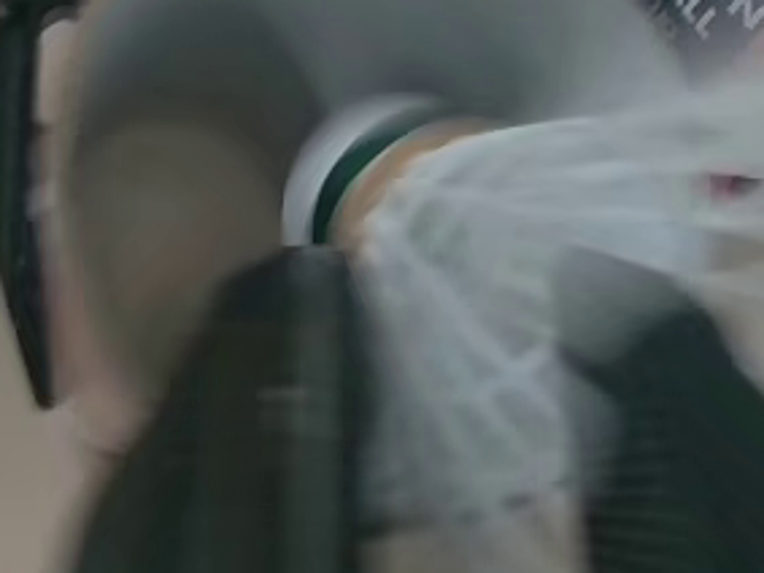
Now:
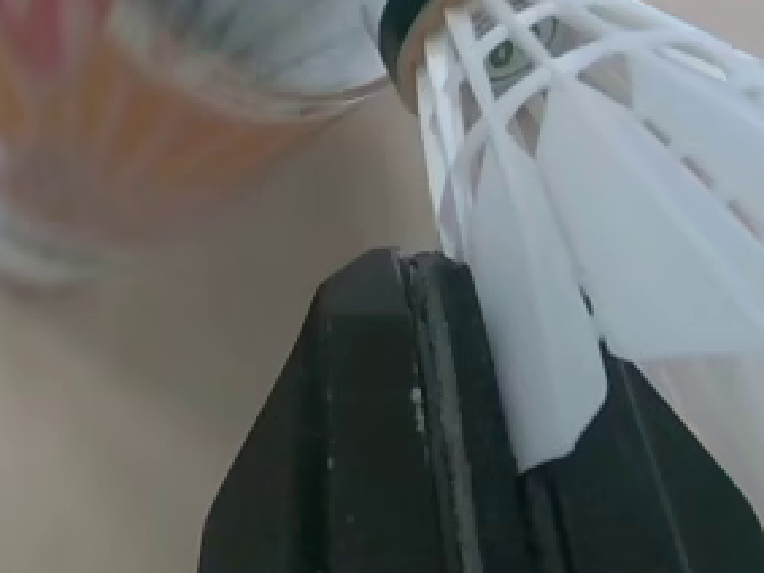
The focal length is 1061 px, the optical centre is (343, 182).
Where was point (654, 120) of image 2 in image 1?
moved
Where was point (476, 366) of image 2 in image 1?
on the gripper
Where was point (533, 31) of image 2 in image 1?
moved
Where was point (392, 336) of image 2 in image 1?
on the gripper
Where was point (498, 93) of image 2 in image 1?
moved
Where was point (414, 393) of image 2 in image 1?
on the gripper
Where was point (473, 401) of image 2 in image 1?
on the gripper
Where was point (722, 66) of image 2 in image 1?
moved
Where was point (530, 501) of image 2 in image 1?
on the gripper
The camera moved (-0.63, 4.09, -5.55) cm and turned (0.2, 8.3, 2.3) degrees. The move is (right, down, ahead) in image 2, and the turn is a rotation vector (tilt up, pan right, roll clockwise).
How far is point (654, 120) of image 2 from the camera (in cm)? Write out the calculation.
Same point in image 1: it moved, so can't triangulate
Estimated depth ≈ 8.3 cm
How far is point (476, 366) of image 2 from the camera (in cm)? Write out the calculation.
Same point in image 1: it moves with the camera, so can't triangulate
Estimated depth ≈ 6.9 cm
